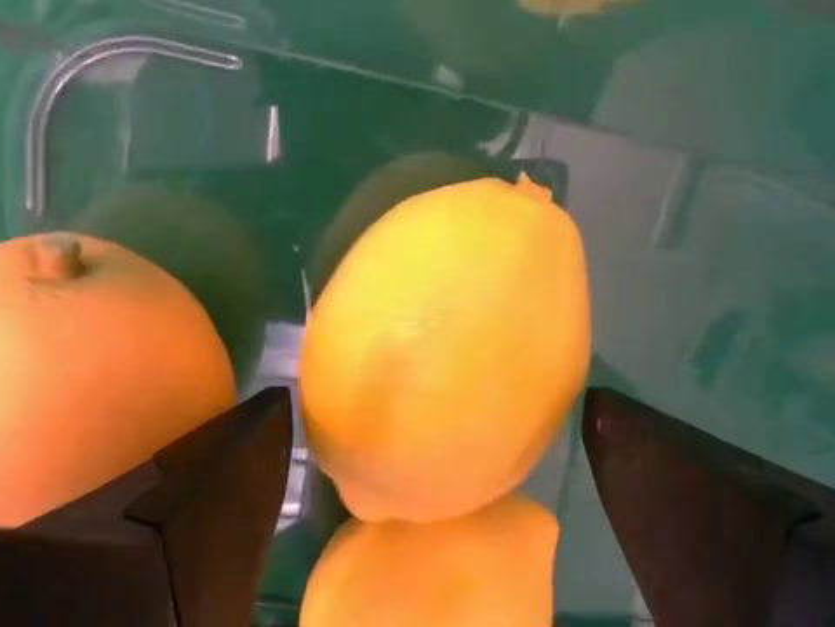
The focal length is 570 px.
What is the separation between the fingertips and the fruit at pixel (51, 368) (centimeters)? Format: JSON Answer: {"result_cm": 6.7}
